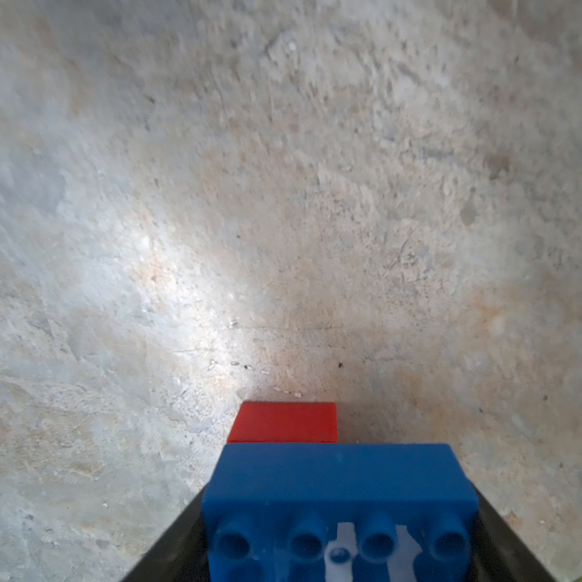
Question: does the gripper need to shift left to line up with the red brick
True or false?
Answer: True.

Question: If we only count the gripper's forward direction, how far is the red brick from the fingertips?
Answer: 1.4cm.

